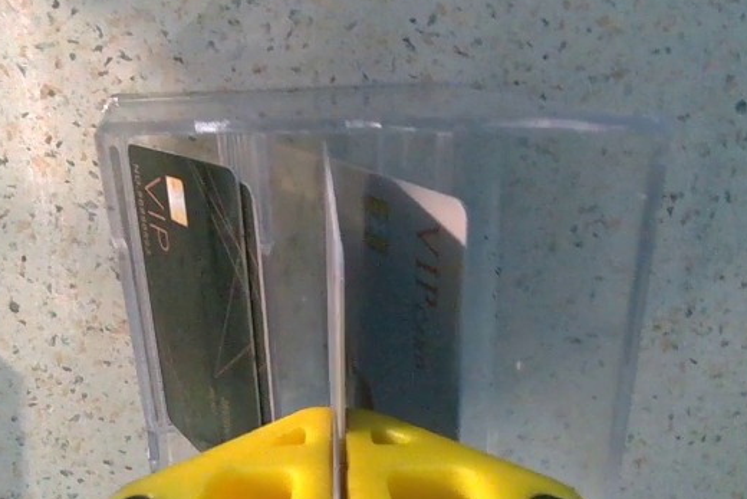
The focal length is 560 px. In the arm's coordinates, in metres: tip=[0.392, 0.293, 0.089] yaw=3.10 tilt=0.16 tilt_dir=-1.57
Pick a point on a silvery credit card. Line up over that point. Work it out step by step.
Silvery credit card: at (395, 299)
Going straight down, the gripper lands at: (337, 268)
Error right in the picture ≈ 0.010 m
Error up in the picture ≈ 0.018 m, after correcting for the viewing angle (in raw pixels, the point is below the landing spot)
Picture right, in the arm's axes = (cos(yaw), sin(yaw)) = (cos(3.10), sin(3.10)) = (-0.999, 0.042)
Picture up, in the arm's axes = (-sin(yaw), cos(yaw)) = (-0.042, -0.999)
Move = error right × picture right + error up × picture up = 0.010 × (-0.999, 0.042) + 0.018 × (-0.042, -0.999) = (-0.011, -0.018) m
Goal = tip + move = (0.392, 0.293) + (-0.011, -0.018) = (0.381, 0.275) m
Distance to move = √((-0.011)² + (-0.018)²) = 0.021 m
Lined up before the move (within 0.02 m)? 0.021 ≥ 0.02, so no
